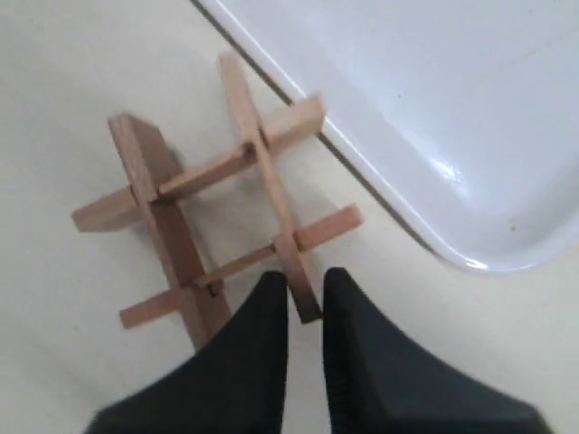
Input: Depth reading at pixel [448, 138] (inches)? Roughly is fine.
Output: Around 6 inches.
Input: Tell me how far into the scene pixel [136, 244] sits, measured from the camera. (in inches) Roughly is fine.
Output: That's 6 inches.
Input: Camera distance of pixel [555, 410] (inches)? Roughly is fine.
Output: 7 inches.
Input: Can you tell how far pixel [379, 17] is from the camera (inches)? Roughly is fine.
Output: Maybe 6 inches.
